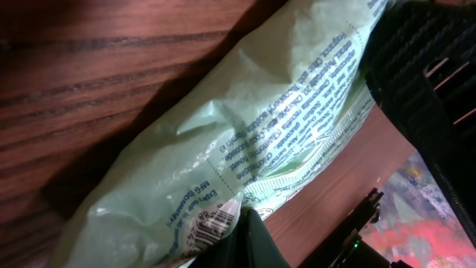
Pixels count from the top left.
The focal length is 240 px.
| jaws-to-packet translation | 0.2 cm right; 4.2 cm up; 1.6 cm back |
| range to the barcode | 6.5 cm |
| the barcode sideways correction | 0.6 cm left |
